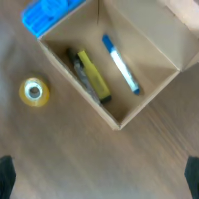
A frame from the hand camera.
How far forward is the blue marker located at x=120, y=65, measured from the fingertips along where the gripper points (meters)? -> Close to 0.301 meters.
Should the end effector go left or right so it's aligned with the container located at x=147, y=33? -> It's right for the container located at x=147, y=33.
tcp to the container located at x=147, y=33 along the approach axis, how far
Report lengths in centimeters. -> Around 24.2 centimeters forward.
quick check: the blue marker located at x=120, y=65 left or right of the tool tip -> For the blue marker located at x=120, y=65, it's right.
